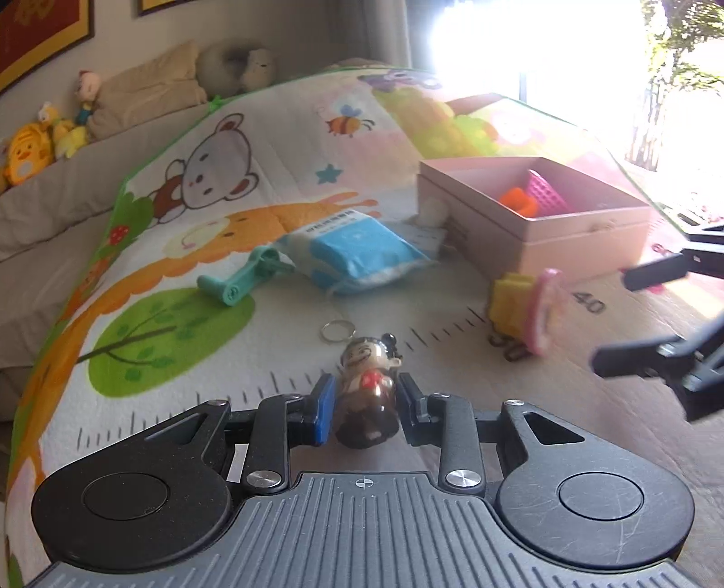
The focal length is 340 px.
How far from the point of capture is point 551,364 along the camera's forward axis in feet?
0.65

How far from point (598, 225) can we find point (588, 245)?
0.067 ft

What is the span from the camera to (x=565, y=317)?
23.3cm

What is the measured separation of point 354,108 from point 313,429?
0.61 meters

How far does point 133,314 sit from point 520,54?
309.9 centimetres

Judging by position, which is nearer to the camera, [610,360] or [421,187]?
[610,360]

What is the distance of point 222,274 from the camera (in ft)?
1.05

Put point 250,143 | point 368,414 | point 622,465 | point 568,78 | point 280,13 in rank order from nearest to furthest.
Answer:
point 622,465
point 368,414
point 250,143
point 280,13
point 568,78

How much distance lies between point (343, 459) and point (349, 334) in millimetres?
100

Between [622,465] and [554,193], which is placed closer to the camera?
[622,465]

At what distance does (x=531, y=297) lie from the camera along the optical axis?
186 millimetres

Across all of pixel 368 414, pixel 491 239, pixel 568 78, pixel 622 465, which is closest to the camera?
pixel 622 465

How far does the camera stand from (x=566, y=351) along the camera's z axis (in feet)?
0.67

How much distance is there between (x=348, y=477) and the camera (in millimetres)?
62

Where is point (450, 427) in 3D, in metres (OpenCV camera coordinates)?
(0.023, 0.034, 0.082)

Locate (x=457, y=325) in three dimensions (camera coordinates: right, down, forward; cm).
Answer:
(6.9, 2.0, 24.0)

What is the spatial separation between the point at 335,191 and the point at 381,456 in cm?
45.0

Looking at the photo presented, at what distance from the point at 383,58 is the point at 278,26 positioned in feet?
2.08

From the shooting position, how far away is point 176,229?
502 millimetres

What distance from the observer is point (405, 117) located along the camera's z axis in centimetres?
55.0

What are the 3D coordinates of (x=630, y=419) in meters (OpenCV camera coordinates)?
(0.166, 0.076, 0.149)

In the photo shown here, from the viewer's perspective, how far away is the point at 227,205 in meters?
0.56

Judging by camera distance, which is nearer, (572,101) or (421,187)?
(421,187)
